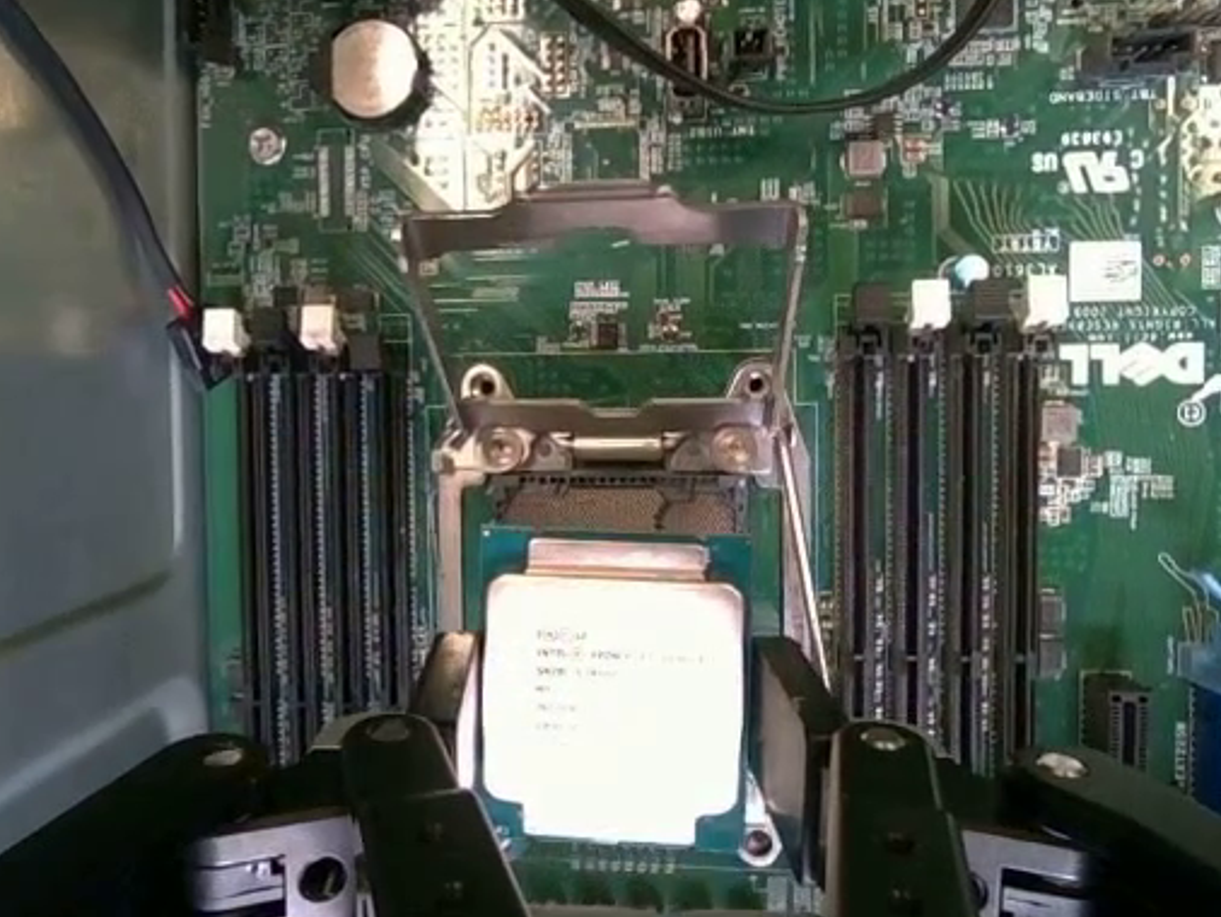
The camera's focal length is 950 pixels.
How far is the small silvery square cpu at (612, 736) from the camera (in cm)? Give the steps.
Real span ~ 4.6 cm
Opposite edges: (607, 842), (622, 541)
Span in the image = sqrt((622 - 607)**2 + (842 - 541)**2) = 301 px
Distance from the camera = focal length * real span / span in the image = 950 * 4.6 / 301 = 14.5 cm
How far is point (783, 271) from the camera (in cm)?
19.0
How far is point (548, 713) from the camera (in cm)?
14.6
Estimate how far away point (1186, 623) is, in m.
0.18
